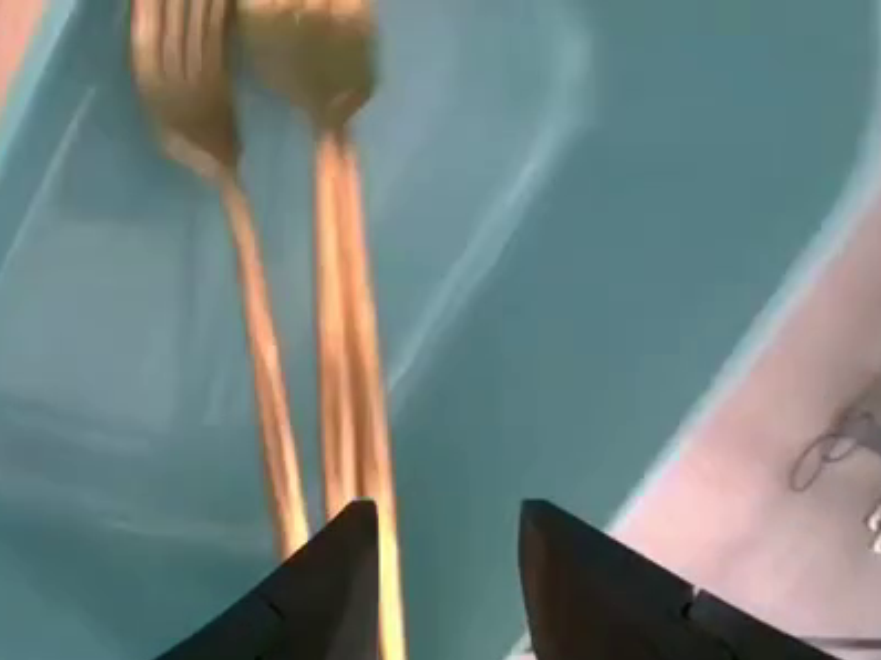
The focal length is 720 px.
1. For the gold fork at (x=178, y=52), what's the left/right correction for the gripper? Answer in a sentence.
The lateral move that lines the hand up with the gold fork at (x=178, y=52) is 5.2 cm to the left.
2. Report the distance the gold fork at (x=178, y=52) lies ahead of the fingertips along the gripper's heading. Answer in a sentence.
Moving straight along its axis, the tool tip reaches the level of the gold fork at (x=178, y=52) after 6.0 cm.
